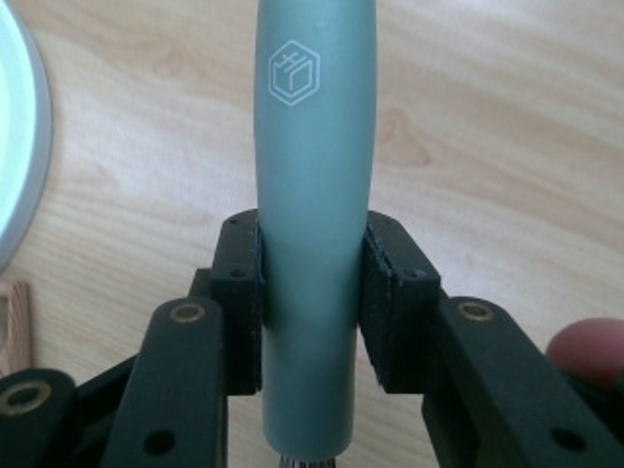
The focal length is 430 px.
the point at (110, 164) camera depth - 18.0 centimeters
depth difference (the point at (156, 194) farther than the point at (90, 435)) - 12.1 centimeters
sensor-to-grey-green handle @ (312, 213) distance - 8.5 centimeters
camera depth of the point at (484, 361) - 6.3 centimeters
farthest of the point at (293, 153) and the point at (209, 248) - The point at (209, 248)
